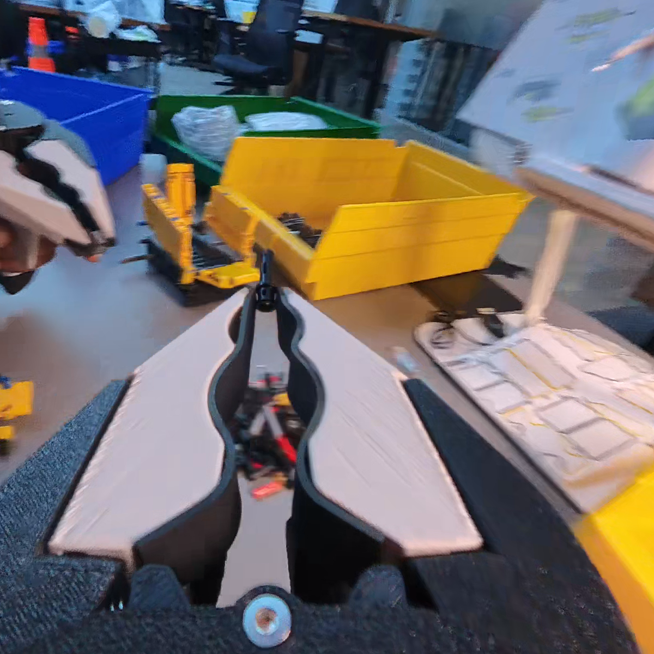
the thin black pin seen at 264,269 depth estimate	0.158 meters
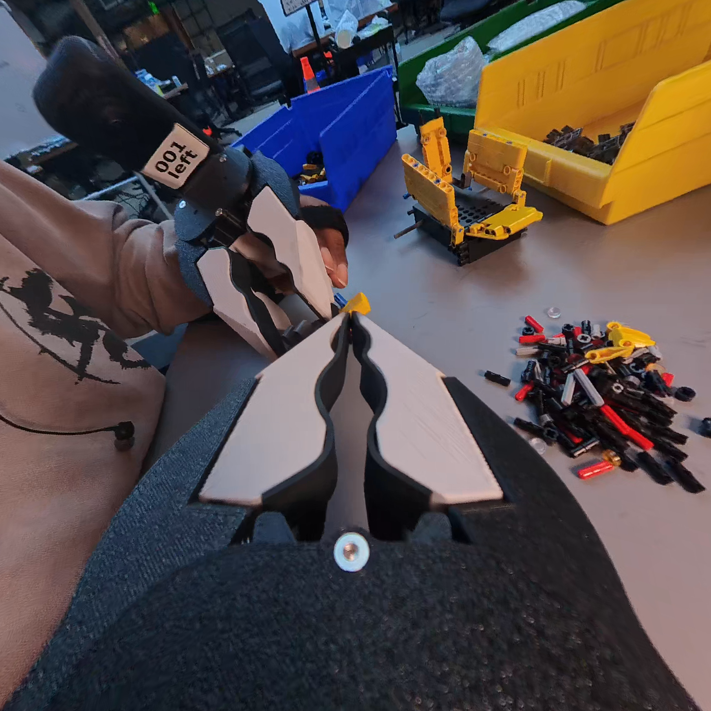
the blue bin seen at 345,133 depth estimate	0.408 meters
